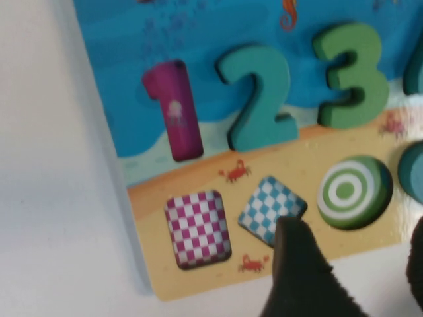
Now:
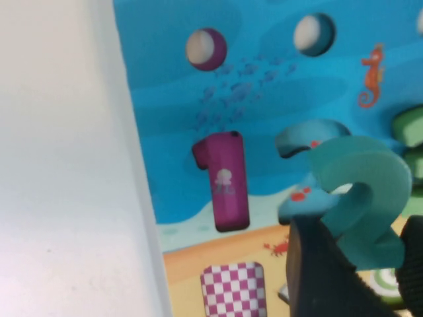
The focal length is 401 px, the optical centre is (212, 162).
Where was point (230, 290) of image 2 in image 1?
[194, 224]
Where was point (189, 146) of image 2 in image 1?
[139, 76]
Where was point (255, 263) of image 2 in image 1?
[214, 193]
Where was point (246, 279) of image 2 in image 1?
[207, 210]
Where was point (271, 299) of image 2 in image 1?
[232, 228]
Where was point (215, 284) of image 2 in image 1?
[179, 218]
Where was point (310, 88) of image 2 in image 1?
[238, 14]
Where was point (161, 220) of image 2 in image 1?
[122, 153]
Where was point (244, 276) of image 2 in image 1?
[206, 208]
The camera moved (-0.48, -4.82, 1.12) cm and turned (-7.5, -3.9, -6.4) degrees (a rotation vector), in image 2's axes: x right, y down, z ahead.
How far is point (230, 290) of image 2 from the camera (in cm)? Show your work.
In image 1: (194, 224)
Lens distortion: small
With the camera's turn undone = (194, 224) rotated by (7.5, 3.9, 6.4) degrees = (218, 170)
Parallax in y = 170 - 290 = -120 px
Pixels from centre = 170 - 162 = 8 px
Depth = (focal length * move down - pixels from centre * move ahead) / parallax = (401 * (-4.82) - 8 * 1.12) / (-120) = (-1932.82 - 8.96) / (-120) = -1941.78 / (-120) = 16.2 cm
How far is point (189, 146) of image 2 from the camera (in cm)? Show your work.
In image 1: (139, 76)
Lens distortion: small
With the camera's turn undone = (139, 76) rotated by (7.5, 3.9, 6.4) degrees = (178, 14)
Parallax in y = 14 - 146 = -132 px
Pixels from centre = 14 - 162 = -148 px
Depth = (focal length * move down - pixels from centre * move ahead) / parallax = (401 * (-4.82) - (-148) * 1.12) / (-132) = (-1932.82 - (-165.76)) / (-132) = -1767.06 / (-132) = 13.4 cm
